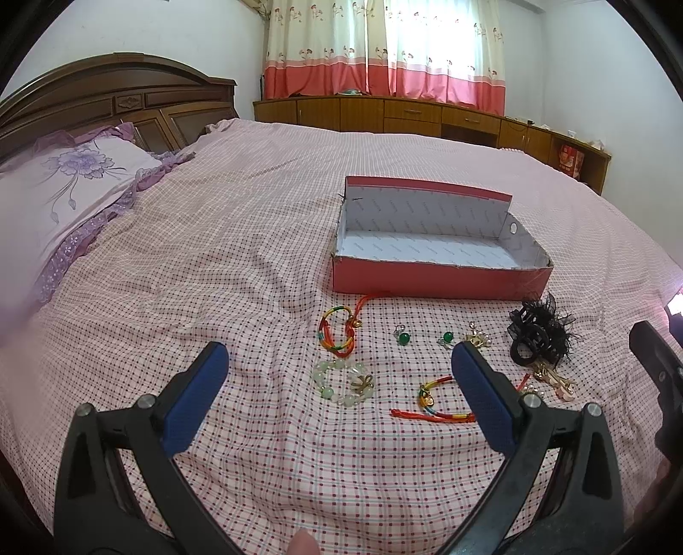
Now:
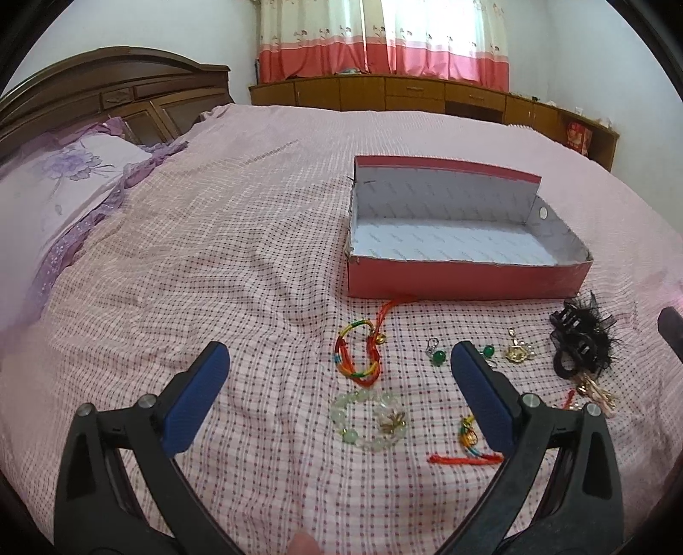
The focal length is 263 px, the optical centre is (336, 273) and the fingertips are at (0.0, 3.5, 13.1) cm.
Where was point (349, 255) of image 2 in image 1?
[334, 255]
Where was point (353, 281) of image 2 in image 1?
[336, 278]
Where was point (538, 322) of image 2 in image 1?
[498, 318]
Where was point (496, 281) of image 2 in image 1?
[460, 282]
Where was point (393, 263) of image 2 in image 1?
[370, 262]
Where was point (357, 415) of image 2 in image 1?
[334, 378]
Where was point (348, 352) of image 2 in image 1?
[330, 330]
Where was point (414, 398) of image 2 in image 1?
[381, 368]
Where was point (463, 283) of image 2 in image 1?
[428, 282]
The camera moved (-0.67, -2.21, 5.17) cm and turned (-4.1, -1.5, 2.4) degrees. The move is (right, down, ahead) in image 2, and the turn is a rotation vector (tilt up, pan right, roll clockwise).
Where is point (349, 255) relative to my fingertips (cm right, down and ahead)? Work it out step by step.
In image 1: (334, 255)
Lens distortion: small
With the camera's turn undone = (334, 255) rotated by (4.1, 1.5, -2.4) degrees = (340, 236)
Shift in y = 236 − 255 = -19 px
Pixels from centre = 236 − 273 = -37 px
Depth = (focal length × move down − pixels from centre × move ahead) ÷ shift = (263 × (-2.21) − (-37) × 5.17) ÷ (-19) = (-581.23 − (-191.29)) ÷ (-19) = -389.94 ÷ (-19) = 20.5 cm
Right of the camera = (x − centre x) × depth ÷ focal length = (349 − 336) × 20.5 ÷ 263 = 1.0 cm
Down from the camera = (y − centre y) × depth ÷ focal length = (255 − 273) × 20.5 ÷ 263 = -1.4 cm
From the fingertips = (right, down, depth) − fingertips = (1.0, -1.4, 20.5) − (0.0, 3.5, 13.1) = (1.0, -4.9, 7.4) cm
Between the fingers? no
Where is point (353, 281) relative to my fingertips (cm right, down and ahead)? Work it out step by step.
In image 1: (336, 278)
Lens distortion: small
With the camera's turn undone = (336, 278) rotated by (4.1, 1.5, -2.4) degrees = (343, 259)
Shift in y = 259 − 281 = -22 px
Pixels from centre = 259 − 273 = -14 px
Depth = (focal length × move down − pixels from centre × move ahead) ÷ shift = (263 × (-2.21) − (-14) × 5.17) ÷ (-22) = (-581.23 − (-72.38)) ÷ (-22) = -508.85 ÷ (-22) = 23.1 cm
Right of the camera = (x − centre x) × depth ÷ focal length = (353 − 336) × 23.1 ÷ 263 = 1.5 cm
Down from the camera = (y − centre y) × depth ÷ focal length = (281 − 273) × 23.1 ÷ 263 = 0.7 cm
From the fingertips = (right, down, depth) − fingertips = (1.5, 0.7, 23.1) − (0.0, 3.5, 13.1) = (1.5, -2.8, 10.0) cm
Between the fingers? no
